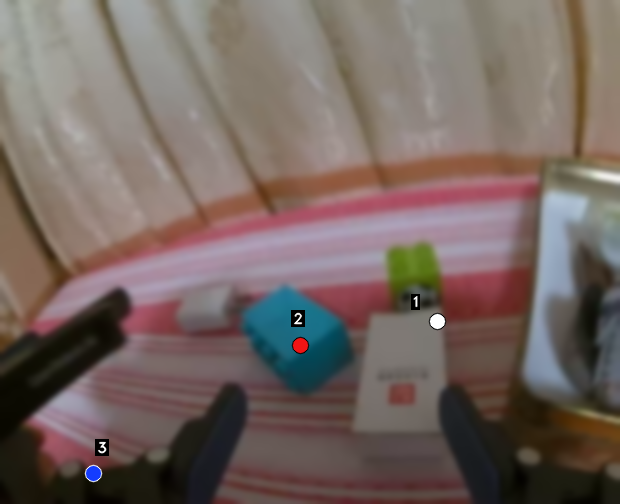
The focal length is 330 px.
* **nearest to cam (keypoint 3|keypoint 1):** keypoint 3
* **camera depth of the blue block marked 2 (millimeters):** 167
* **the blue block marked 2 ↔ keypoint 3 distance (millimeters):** 122
